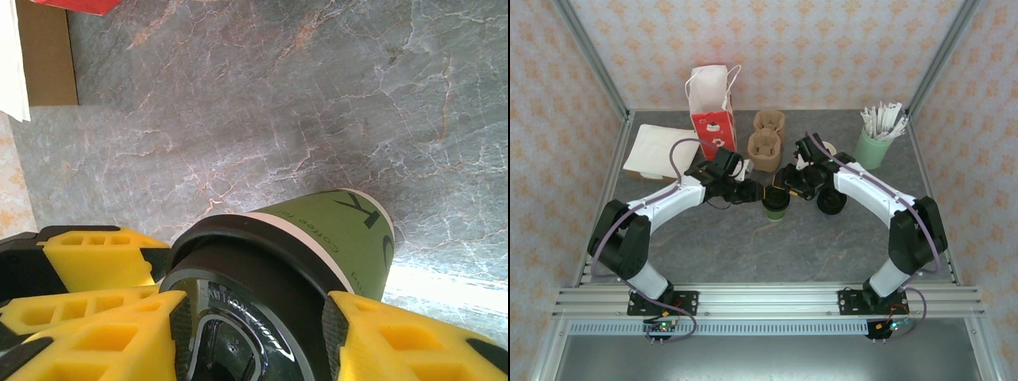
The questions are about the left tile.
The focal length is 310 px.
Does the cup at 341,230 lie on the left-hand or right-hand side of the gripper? right
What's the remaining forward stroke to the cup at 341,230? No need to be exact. 0.04 metres
